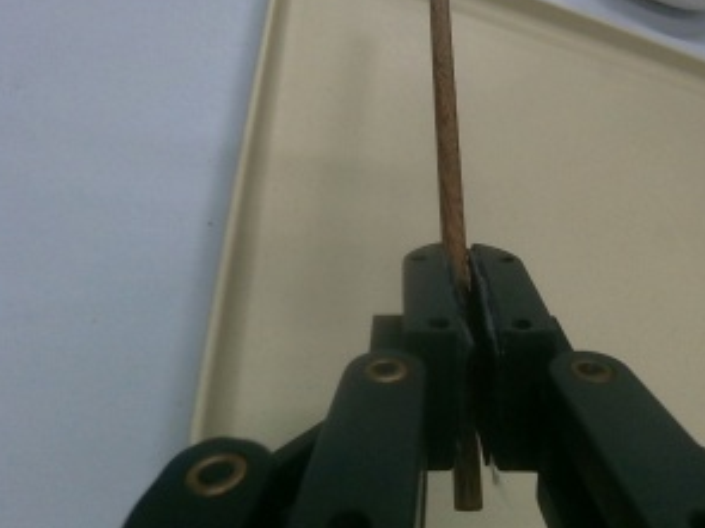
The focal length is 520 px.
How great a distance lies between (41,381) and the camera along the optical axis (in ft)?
0.444

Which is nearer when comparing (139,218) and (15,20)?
(139,218)

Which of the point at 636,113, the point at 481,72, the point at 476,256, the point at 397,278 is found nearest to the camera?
the point at 476,256

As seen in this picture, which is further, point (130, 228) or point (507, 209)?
point (507, 209)

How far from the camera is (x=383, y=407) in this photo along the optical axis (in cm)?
6.5

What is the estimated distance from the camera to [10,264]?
0.481 ft

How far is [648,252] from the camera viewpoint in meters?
0.215

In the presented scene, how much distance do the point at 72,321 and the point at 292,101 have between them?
0.352ft

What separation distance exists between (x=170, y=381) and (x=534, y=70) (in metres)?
0.221

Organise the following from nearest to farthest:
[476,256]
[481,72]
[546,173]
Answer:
1. [476,256]
2. [546,173]
3. [481,72]

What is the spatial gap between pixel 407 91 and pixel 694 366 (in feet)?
0.531

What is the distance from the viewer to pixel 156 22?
20.2 centimetres

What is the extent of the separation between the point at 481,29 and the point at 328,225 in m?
0.154

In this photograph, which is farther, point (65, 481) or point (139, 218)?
point (139, 218)

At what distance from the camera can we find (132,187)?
16.6 cm

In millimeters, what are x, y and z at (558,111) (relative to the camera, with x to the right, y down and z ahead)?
(101, -75, 244)

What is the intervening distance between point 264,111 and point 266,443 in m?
0.115

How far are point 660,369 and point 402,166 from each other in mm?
126

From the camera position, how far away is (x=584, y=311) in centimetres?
18.9

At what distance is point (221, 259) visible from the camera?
151mm

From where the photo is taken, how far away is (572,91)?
0.838 ft

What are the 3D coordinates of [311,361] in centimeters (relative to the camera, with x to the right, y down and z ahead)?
(-1.1, 2.8, 15.3)

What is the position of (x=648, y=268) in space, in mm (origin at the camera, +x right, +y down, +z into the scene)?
(127, 2, 210)
